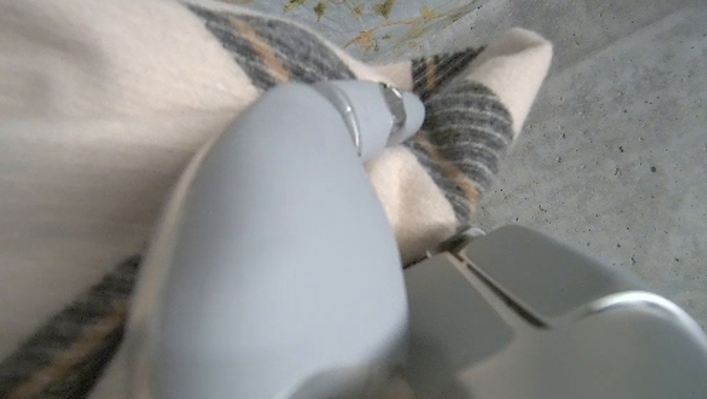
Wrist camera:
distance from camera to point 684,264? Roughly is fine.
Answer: 613 millimetres or so.
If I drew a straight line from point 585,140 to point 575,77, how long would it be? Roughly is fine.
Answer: roughly 117 millimetres
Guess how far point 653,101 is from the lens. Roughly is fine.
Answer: I'd say 626 millimetres.
